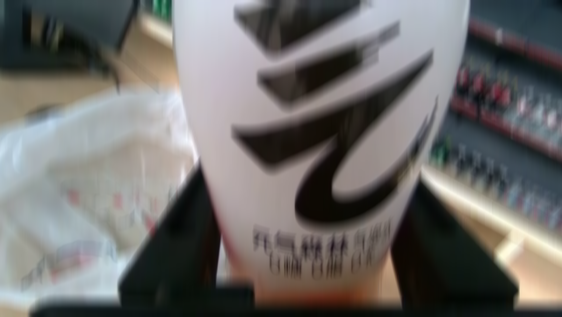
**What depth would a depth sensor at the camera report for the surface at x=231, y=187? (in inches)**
2.8 inches

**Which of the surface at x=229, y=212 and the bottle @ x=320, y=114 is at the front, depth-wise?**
the bottle @ x=320, y=114

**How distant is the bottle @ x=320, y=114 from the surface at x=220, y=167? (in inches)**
1.1 inches

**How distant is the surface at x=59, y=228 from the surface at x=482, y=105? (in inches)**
81.4 inches

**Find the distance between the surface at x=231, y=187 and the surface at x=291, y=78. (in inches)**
1.2 inches

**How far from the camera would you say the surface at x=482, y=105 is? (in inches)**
67.7 inches

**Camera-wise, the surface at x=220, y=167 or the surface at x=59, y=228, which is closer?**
the surface at x=220, y=167

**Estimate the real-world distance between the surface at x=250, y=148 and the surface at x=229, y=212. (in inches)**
0.9 inches

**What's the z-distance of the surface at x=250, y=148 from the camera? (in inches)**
2.4 inches

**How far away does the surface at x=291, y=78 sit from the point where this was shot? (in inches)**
2.0 inches

